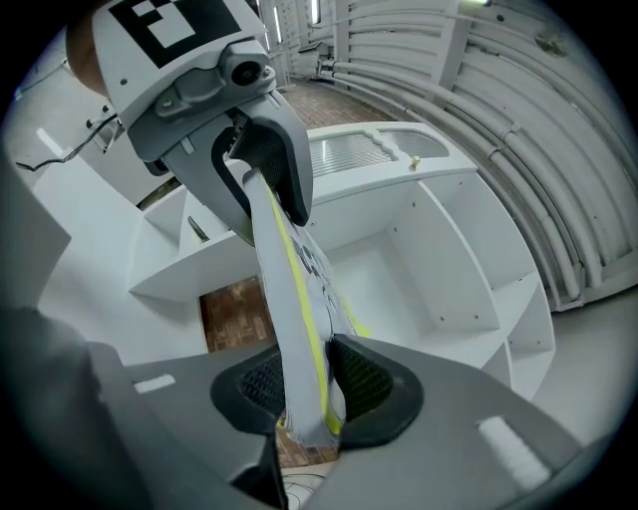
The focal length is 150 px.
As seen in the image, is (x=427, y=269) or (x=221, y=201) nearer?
(x=221, y=201)

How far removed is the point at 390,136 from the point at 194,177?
545 mm

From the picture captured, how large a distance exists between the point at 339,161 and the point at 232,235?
295 millimetres

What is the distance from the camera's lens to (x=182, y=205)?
0.399m

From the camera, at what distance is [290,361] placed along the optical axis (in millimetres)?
70

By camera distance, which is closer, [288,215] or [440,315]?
[288,215]

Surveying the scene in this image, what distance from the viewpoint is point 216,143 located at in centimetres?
7.7

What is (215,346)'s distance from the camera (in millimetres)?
465

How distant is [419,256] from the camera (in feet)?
1.307

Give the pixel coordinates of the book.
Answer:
(294, 298)

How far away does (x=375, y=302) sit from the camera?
1.467 ft

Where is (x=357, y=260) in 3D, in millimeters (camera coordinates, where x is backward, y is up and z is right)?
(-501, -9, 130)

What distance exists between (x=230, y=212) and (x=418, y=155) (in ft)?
1.630

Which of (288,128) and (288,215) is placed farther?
(288,215)

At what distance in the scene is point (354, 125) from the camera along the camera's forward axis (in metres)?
0.394

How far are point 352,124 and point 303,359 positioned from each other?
60.5cm

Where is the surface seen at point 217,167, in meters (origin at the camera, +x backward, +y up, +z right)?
(-0.079, 0.059, -0.066)

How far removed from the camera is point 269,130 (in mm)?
90
